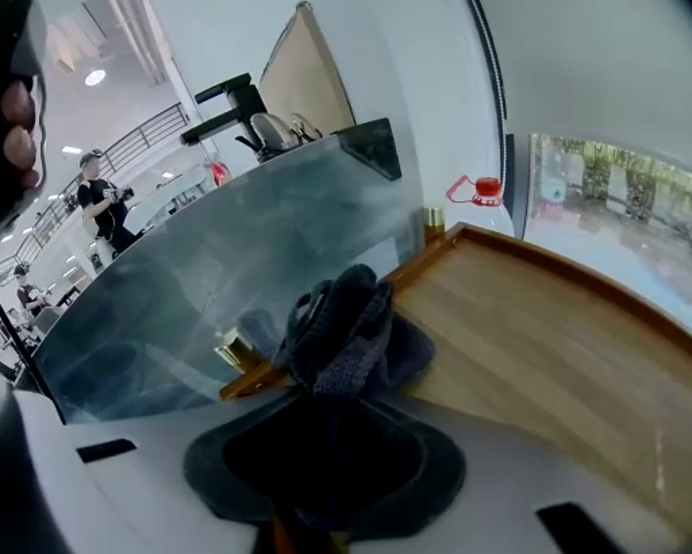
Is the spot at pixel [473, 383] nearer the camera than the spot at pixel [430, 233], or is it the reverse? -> the spot at pixel [473, 383]
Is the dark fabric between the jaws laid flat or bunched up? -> Bunched up
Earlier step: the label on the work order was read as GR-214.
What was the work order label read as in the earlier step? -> GR-214
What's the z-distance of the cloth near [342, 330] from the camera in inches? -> 4.0 inches
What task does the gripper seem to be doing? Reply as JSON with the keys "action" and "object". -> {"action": "holding or handling", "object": "dark cloth"}
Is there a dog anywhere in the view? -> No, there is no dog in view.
